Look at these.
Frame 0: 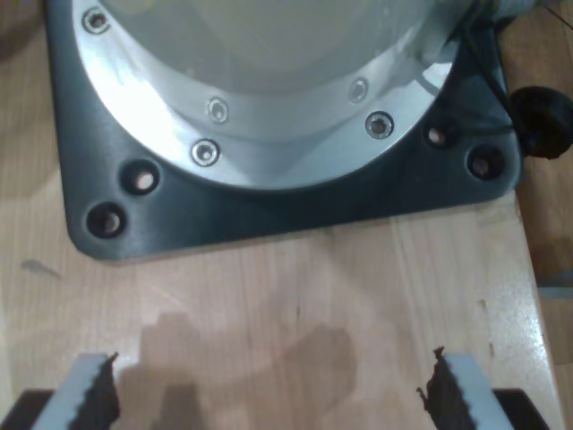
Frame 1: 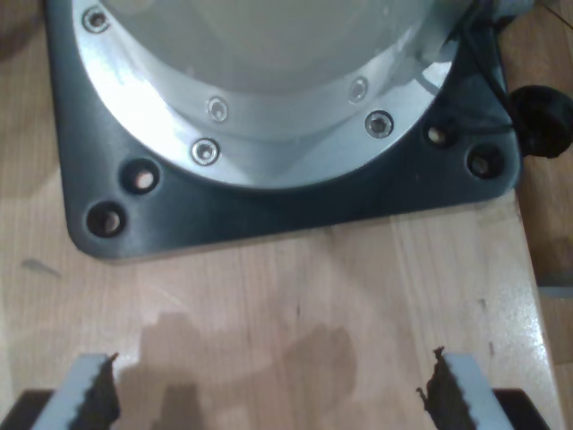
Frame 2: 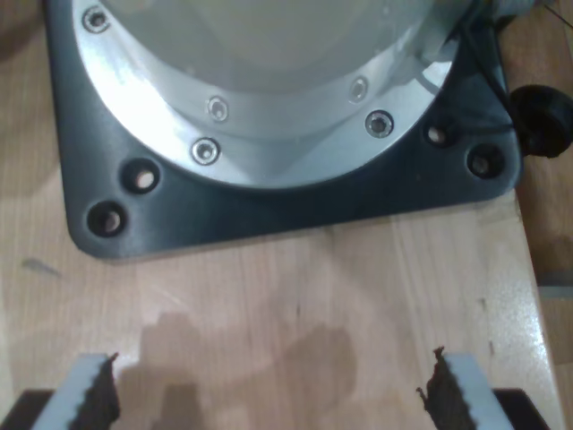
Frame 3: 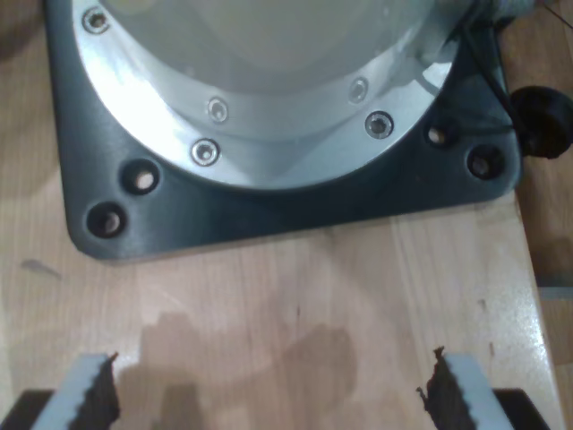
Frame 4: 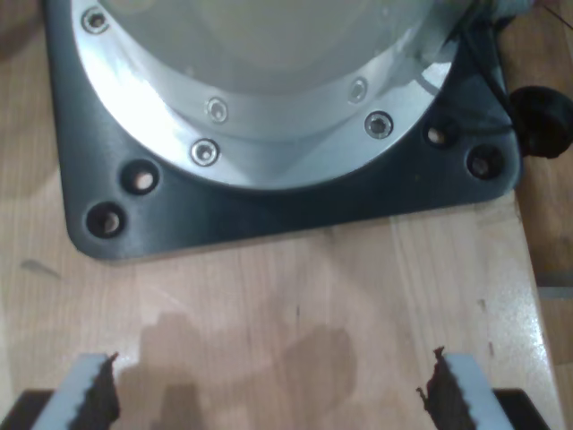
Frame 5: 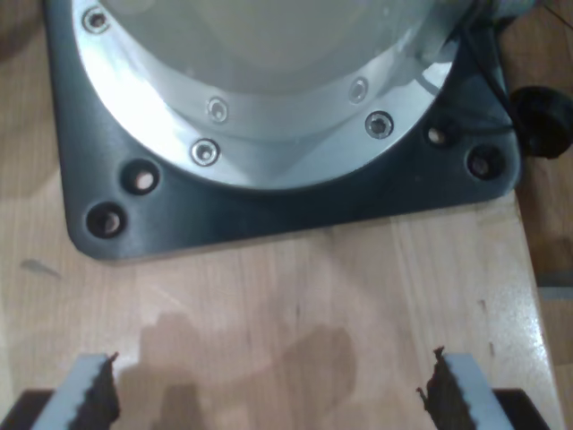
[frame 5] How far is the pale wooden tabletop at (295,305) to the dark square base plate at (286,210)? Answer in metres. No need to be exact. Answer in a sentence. A string stretched from the pale wooden tabletop at (295,305) to the dark square base plate at (286,210) would measure 0.03m.
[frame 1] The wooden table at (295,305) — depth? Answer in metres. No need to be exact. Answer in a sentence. The distance from the camera to the wooden table at (295,305) is 0.18m.
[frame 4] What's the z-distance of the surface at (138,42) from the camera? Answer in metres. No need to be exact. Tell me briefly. The surface at (138,42) sits 0.14m from the camera.
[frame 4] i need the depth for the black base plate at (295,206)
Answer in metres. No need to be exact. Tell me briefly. The depth of the black base plate at (295,206) is 0.17m.
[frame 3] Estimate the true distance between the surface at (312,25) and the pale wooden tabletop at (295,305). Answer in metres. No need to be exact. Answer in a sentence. A straight line from the surface at (312,25) to the pale wooden tabletop at (295,305) would be 0.09m long.
